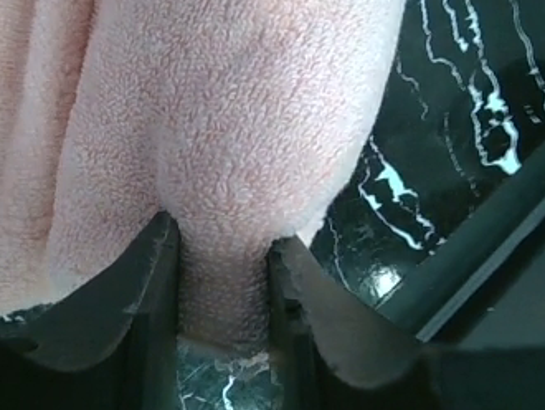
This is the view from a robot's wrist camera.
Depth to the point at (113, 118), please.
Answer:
143 millimeters
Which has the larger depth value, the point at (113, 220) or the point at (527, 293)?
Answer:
The point at (527, 293)
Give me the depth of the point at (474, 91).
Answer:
277 millimeters
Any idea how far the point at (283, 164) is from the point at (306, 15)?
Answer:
31 millimeters
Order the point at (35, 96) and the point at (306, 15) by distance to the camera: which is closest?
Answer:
The point at (306, 15)
